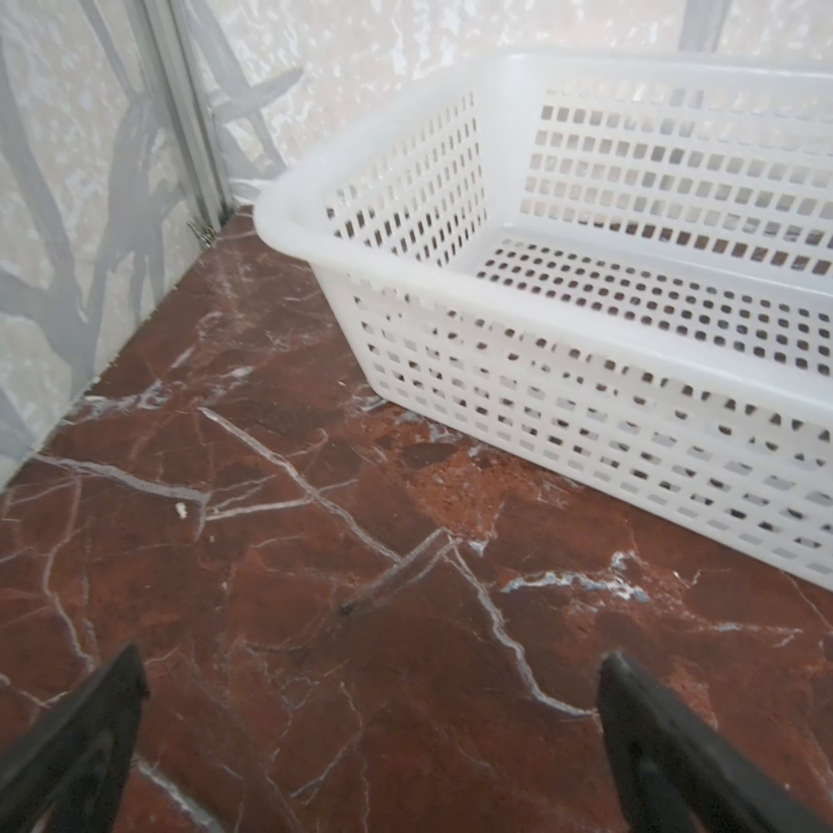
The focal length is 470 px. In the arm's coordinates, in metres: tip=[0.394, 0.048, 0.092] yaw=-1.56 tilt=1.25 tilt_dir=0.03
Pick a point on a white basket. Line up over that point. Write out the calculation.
White basket: pixel (687, 275)
Where the gripper would land: (380, 773)
Gap right in the image ≈ 0.210 m
Gap up in the image ≈ 0.244 m
Image right, in the arm's axes = (cos(yaw), sin(yaw)) = (cos(-1.56), sin(-1.56)) = (0.011, -1.000)
Image up, in the arm's axes = (-sin(yaw), cos(yaw)) = (1.000, 0.011)
Move = gap right × image right + gap up × image up = 0.210 × (0.011, -1.000) + 0.244 × (1.000, 0.011) = (0.246, -0.207) m
Goal = tip + move = (0.394, 0.048) + (0.246, -0.207) = (0.640, -0.159) m
Length of the move = √(0.246² + (-0.207)²) = 0.322 m
Lined up before the move (within 0.02 m)? 0.322 ≥ 0.02, so no
